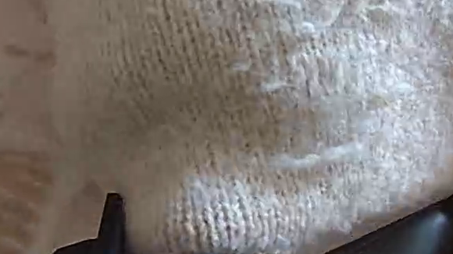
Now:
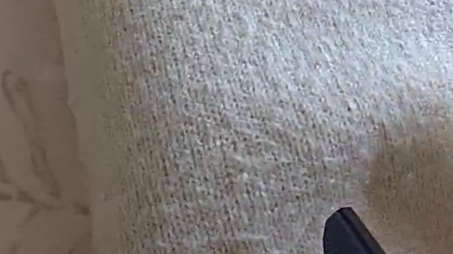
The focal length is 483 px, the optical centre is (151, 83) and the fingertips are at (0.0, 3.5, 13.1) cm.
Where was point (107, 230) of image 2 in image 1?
[80, 19]
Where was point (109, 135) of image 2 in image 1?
out of view
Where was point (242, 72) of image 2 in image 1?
out of view
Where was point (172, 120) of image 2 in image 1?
out of view
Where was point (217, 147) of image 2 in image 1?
out of view
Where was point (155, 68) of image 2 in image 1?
out of view
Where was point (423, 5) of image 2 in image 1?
out of view
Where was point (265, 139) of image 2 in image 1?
out of view
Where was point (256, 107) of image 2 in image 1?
out of view
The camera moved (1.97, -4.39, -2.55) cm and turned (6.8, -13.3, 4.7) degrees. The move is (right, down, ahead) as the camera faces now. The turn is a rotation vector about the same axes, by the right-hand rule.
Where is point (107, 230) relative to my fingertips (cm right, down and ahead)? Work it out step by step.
In image 1: (80, 19)
Lens distortion: small
With the camera's turn undone = (80, 19) rotated by (-6.8, 13.3, -4.7) degrees = (190, 79)
Shift in y = 79 − 230 = -151 px
Pixels from centre = 79 − 83 = -4 px
Depth = (focal length × move down − pixels from centre × move ahead) / shift = (483 × (-4.39) − (-4) × (-2.55)) / (-151) = (-2120.37 − 10.2) / (-151) = -2130.57 / (-151) = 14.1 cm
Right of the camera = (x − centre x) × depth / focal length = (107 − 151) × 14.1 / 483 = -1.3 cm
Down from the camera = (y − centre y) × depth / focal length = (230 − 83) × 14.1 / 483 = 4.3 cm
From the fingertips = (right, down, depth) − fingertips = (-1.3, 4.3, 14.1) − (0.0, 3.5, 13.1) = (-1.3, 0.8, 1.0) cm
Would closing now pinch that exact spot? maybe
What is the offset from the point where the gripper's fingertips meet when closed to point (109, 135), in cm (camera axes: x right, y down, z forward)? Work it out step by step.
In image 1: out of view, so can't triangulate
Depth by eye ≈ 15.7 cm
Right of the camera = (x − centre x) × depth / focal length = (109 − 151) × 15.7 / 483 = -1.4 cm
Down from the camera = (y − centre y) × depth / focal length = (135 − 83) × 15.7 / 483 = 1.7 cm
From the fingertips = (right, down, depth) − fingertips = (-1.4, 1.7, 15.7) − (0.0, 3.5, 13.1) = (-1.4, -1.8, 2.6) cm
Would closing now pinch that exact spot? no
